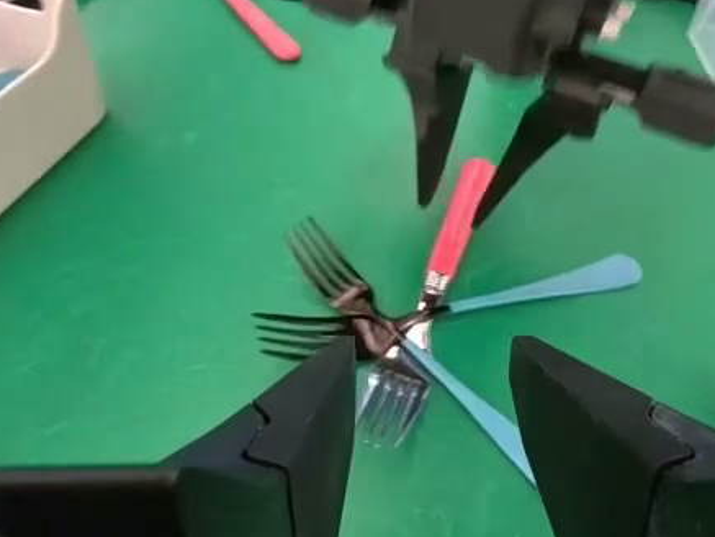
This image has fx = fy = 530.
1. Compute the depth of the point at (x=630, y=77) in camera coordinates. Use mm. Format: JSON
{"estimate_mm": 203}
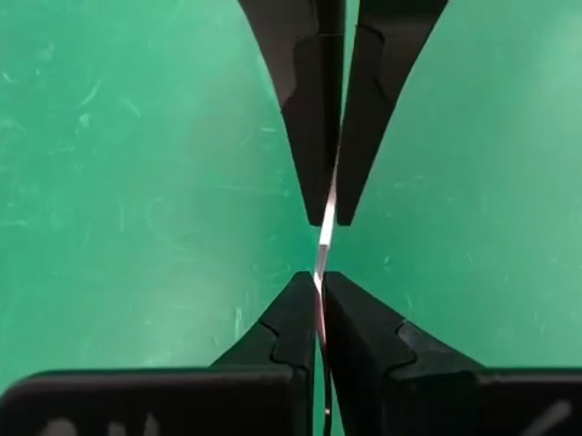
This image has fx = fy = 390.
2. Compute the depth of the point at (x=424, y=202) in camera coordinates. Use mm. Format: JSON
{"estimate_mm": 189}
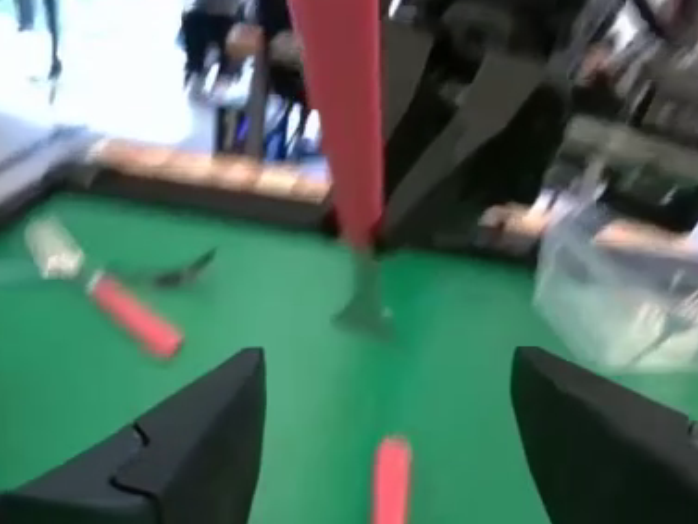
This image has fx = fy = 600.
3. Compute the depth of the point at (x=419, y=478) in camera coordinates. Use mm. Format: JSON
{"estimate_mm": 341}
